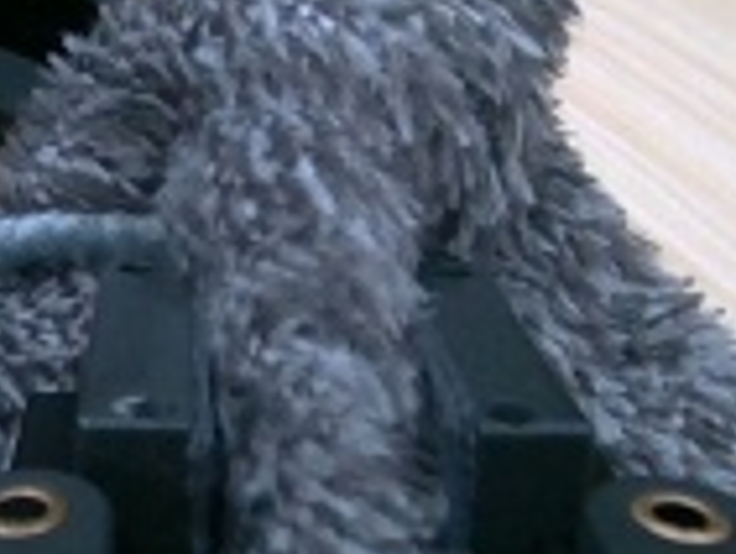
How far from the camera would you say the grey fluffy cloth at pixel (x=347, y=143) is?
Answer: 3.7 inches
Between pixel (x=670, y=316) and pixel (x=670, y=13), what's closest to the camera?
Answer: pixel (x=670, y=316)
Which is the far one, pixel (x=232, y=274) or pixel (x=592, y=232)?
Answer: pixel (x=592, y=232)
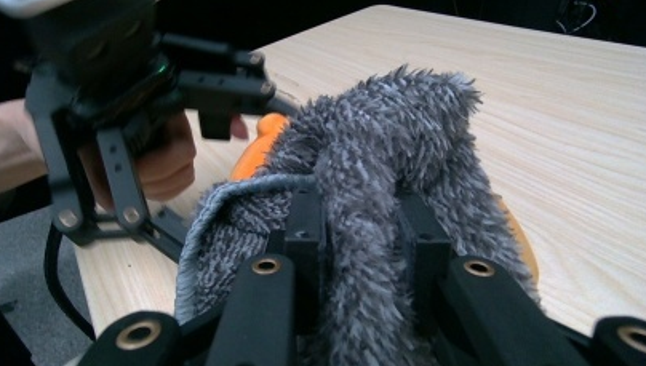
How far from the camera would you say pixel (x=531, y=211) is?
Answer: 9.6 inches
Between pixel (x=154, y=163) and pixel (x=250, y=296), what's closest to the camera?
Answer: pixel (x=250, y=296)
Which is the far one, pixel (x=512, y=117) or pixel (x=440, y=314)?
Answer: pixel (x=512, y=117)
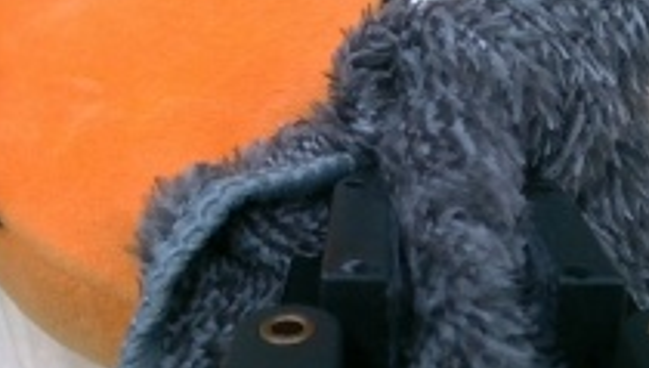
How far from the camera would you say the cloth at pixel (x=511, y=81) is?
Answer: 3.4 inches
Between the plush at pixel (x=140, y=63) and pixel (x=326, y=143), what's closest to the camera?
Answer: pixel (x=326, y=143)
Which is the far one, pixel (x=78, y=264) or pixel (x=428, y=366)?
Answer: pixel (x=78, y=264)
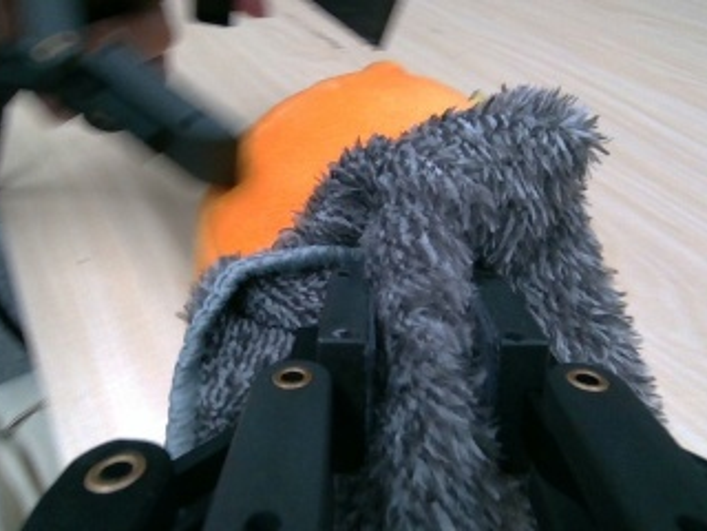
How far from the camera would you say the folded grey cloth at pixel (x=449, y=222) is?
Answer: 3.4 inches
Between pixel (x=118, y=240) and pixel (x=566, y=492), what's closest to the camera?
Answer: pixel (x=566, y=492)
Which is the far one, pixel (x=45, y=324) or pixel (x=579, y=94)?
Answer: pixel (x=579, y=94)
